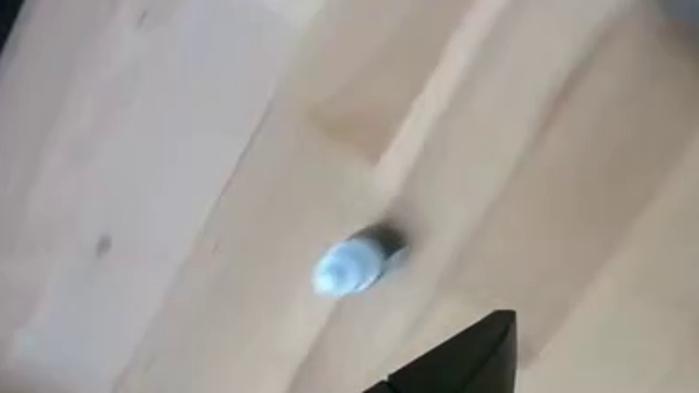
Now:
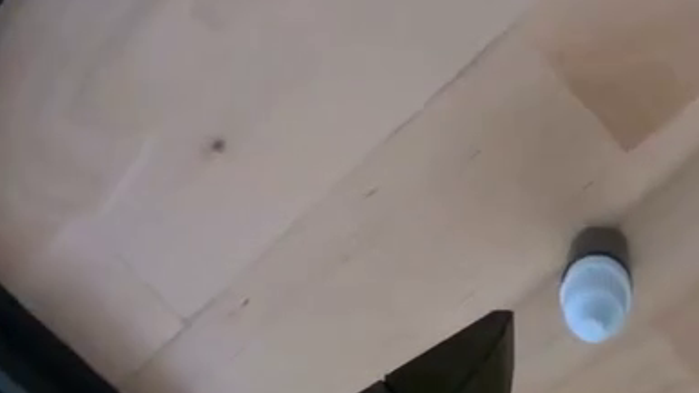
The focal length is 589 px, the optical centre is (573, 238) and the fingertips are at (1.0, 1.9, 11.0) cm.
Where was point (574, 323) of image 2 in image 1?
[331, 287]
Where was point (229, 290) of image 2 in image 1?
[137, 354]
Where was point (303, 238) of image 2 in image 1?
[178, 297]
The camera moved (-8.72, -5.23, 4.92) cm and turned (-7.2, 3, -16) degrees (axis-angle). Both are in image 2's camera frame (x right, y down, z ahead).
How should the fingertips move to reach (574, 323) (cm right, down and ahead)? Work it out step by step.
Same point in image 1: (331, 287)
Lens distortion: small
With the camera's turn undone = (331, 287) rotated by (7.2, -3, 16) degrees = (299, 139)
Shift in x = 299 - 574 = -275 px
Pixels from centre = 299 - 573 = -274 px
Depth = (focal length * move right - pixels from centre * move ahead) / shift = (589 * (-8.72) - (-274) * 4.92) / (-275) = (-5136.08 - (-1348.08)) / (-275) = -3788 / (-275) = 13.8 cm
Right of the camera = (x - centre x) * depth / focal length = (574 - 573) * 13.8 / 589 = 0.0 cm
Down from the camera = (y - centre y) * depth / focal length = (323 - 238) * 13.8 / 589 = 2.0 cm
From the fingertips = (right, down, depth) - fingertips = (0.0, 2.0, 13.8) - (1.0, 1.9, 11.0) = (-1.0, 0.1, 2.8) cm
Would the fingertips close on that exact spot? no
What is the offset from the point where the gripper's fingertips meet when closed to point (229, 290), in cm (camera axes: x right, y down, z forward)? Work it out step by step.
Same point in image 1: (137, 354)
Lens distortion: small
With the camera's turn undone = (137, 354) rotated by (7.2, -3, 16) degrees = (84, 150)
Shift in x = 84 - 229 = -145 px
Pixels from centre = 84 - 573 = -489 px
Depth = (focal length * move right - pixels from centre * move ahead) / shift = (589 * (-8.72) - (-489) * 4.92) / (-145) = (-5136.08 - (-2405.88)) / (-145) = -2730.2 / (-145) = 18.8 cm
Right of the camera = (x - centre x) * depth / focal length = (229 - 573) * 18.8 / 589 = -11.0 cm
Down from the camera = (y - centre y) * depth / focal length = (290 - 238) * 18.8 / 589 = 1.7 cm
From the fingertips = (right, down, depth) - fingertips = (-11.0, 1.7, 18.8) - (1.0, 1.9, 11.0) = (-12.0, -0.2, 7.8) cm
Would the fingertips close on that exact spot? no
